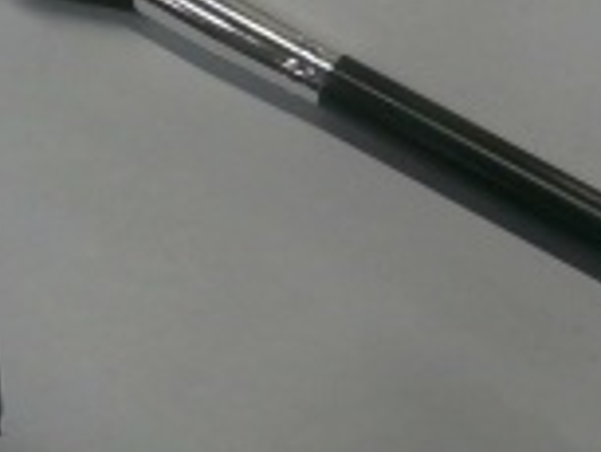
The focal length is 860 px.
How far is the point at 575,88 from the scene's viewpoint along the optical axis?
0.18 m

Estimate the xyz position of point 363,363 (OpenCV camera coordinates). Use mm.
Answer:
(12, 26, 165)

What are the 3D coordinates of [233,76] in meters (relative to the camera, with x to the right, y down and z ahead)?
(-0.014, -0.032, 0.185)

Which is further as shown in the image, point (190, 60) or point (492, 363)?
point (190, 60)

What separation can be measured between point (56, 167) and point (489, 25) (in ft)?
0.32

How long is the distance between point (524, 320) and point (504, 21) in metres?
0.07

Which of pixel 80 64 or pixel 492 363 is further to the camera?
pixel 80 64

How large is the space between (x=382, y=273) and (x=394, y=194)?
0.02m

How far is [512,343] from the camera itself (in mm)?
164

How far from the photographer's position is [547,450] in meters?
0.16

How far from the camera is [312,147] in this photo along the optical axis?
17.9 centimetres

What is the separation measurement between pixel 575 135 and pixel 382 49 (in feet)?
0.15

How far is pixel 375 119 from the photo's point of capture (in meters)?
0.17

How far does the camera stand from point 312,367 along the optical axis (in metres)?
0.17

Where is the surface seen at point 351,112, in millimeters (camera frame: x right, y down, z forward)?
(10, -23, 172)

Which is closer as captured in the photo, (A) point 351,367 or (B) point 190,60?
(A) point 351,367

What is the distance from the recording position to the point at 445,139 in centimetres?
16.7

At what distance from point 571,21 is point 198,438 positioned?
0.12m

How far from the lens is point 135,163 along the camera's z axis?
18.1 cm

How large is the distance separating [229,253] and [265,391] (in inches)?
1.12

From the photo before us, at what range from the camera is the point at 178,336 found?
0.555ft
